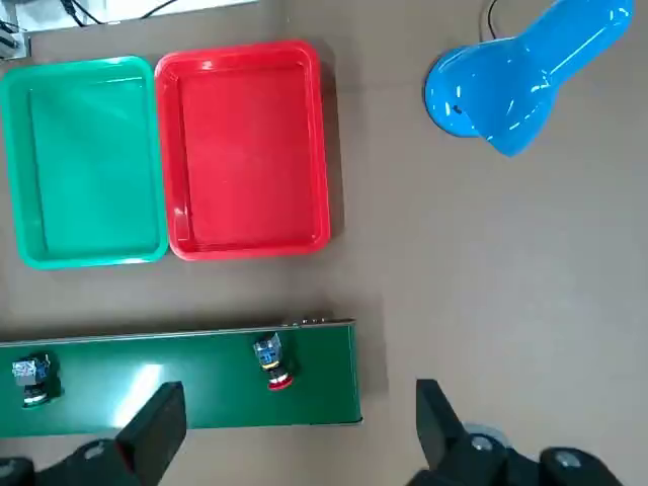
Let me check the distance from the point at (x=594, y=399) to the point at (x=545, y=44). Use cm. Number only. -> 58.8
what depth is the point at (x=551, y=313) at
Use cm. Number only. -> 63.0
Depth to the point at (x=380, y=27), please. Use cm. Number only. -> 62.1
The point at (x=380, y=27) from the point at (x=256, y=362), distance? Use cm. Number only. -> 56.2
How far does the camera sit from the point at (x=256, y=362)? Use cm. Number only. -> 59.9
